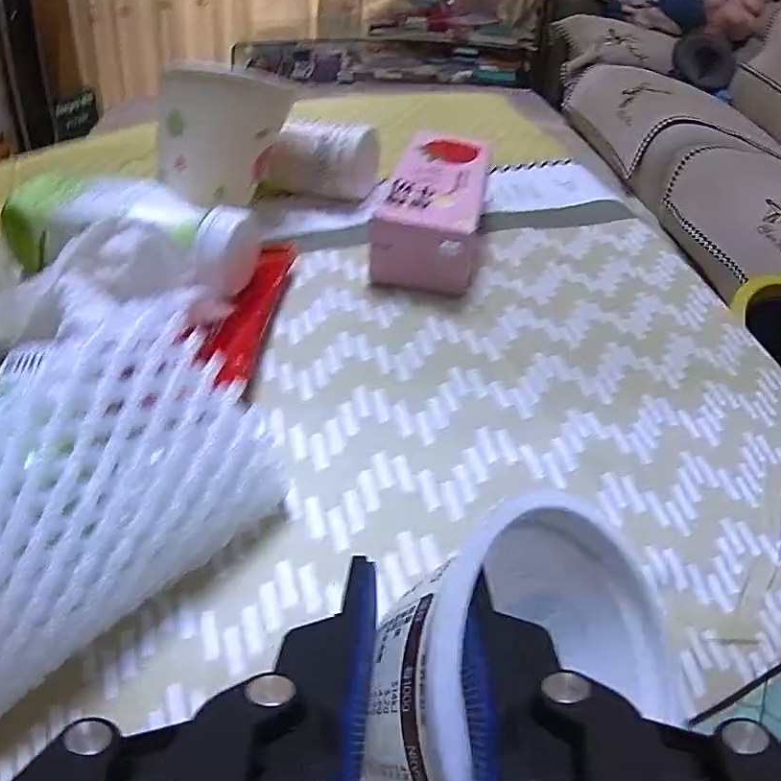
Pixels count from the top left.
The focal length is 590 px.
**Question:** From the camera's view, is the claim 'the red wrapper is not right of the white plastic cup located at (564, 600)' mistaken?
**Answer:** no

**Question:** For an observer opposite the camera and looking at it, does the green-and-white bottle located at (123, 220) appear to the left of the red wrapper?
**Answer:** no

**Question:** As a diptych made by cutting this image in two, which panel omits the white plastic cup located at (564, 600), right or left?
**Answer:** left

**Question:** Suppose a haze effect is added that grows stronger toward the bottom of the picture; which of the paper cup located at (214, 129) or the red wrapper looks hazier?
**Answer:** the red wrapper

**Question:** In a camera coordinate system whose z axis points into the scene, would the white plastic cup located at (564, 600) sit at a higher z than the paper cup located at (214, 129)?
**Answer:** no

